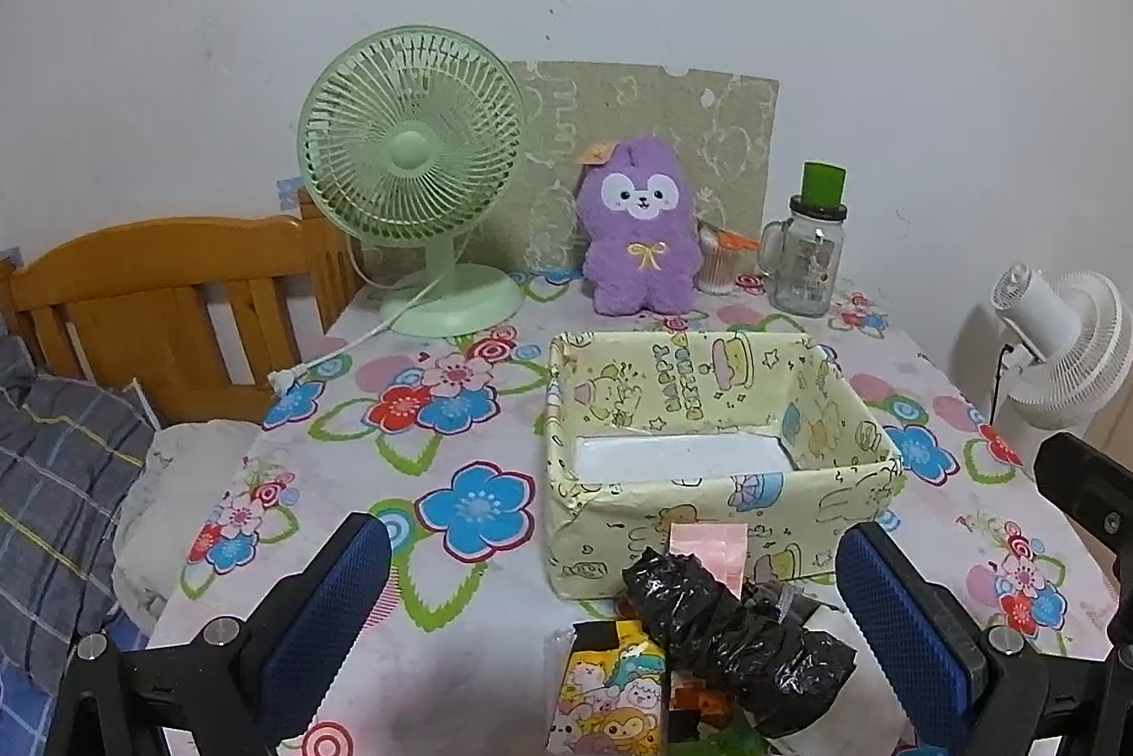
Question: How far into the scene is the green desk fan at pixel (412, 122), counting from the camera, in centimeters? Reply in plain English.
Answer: Roughly 40.2 centimeters.

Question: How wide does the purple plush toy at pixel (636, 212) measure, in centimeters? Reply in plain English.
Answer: Looks like 12.8 centimeters.

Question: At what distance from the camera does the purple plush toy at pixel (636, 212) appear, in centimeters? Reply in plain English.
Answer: It's roughly 58.9 centimeters from the lens.

